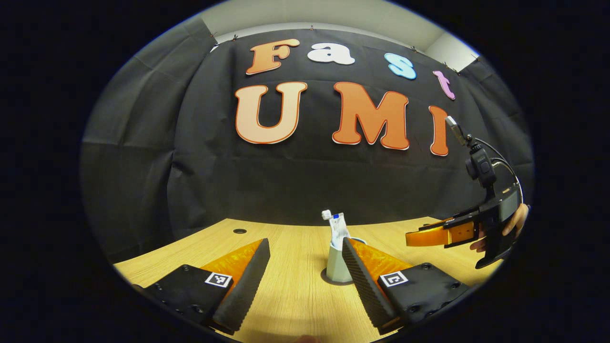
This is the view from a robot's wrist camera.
From this vantage point, how far off is the cup at pixel 336,269? Answer in a sentence.
Answer: The estimated depth of the cup at pixel 336,269 from the camera is 0.268 metres.
From this vantage point, how far off is the spot at pixel 417,95? Answer in a sentence.
Answer: The estimated depth of the spot at pixel 417,95 from the camera is 0.548 metres.
From this vantage point, how far off is the spot at pixel 324,146? Answer in a sentence.
Answer: The estimated depth of the spot at pixel 324,146 from the camera is 0.604 metres.
